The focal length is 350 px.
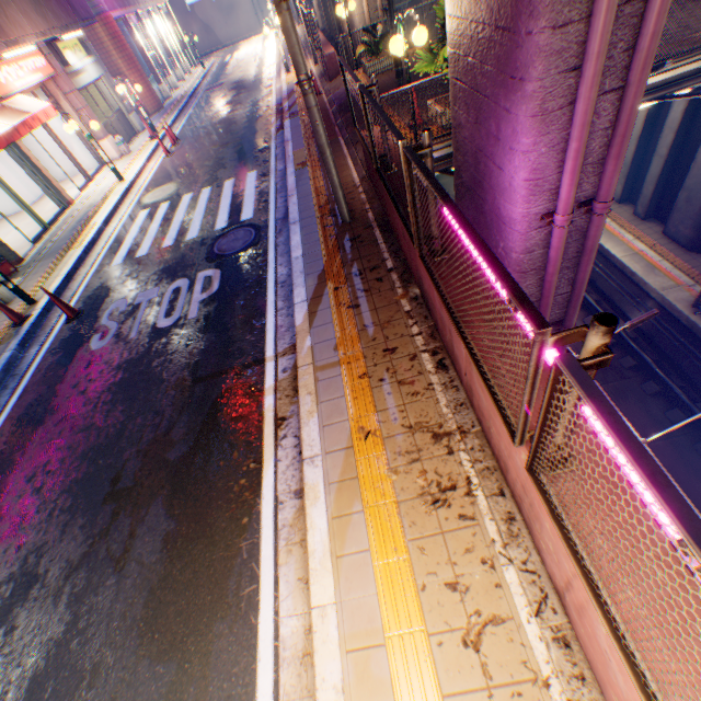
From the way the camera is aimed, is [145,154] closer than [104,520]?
No

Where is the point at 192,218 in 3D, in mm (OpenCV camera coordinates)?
(-4480, -3736, 9922)

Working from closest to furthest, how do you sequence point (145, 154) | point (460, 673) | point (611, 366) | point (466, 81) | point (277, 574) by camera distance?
point (460, 673)
point (277, 574)
point (466, 81)
point (611, 366)
point (145, 154)

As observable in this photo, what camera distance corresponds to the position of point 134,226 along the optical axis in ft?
35.3

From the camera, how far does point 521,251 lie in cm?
565

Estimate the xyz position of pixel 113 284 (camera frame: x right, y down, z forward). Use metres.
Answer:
(-5.81, -1.62, 8.59)

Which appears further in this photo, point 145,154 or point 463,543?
point 145,154

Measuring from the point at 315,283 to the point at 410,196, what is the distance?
289 cm

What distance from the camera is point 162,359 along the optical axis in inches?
243

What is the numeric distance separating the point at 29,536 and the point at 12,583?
21.2 inches

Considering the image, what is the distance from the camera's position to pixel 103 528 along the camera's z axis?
4324 millimetres

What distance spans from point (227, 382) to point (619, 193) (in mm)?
16748

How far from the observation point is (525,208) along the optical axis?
5109mm

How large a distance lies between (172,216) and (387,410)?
9757 millimetres

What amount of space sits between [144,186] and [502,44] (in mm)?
13330

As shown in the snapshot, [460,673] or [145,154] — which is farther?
[145,154]

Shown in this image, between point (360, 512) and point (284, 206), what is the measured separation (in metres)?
7.66

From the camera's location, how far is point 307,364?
16.0ft

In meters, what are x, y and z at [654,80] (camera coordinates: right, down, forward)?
(6.53, -5.80, 7.53)

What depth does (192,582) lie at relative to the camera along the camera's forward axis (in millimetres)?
3645

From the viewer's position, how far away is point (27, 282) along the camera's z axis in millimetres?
9586

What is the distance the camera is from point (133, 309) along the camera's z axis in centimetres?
755

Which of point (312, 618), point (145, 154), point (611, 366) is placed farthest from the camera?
point (145, 154)
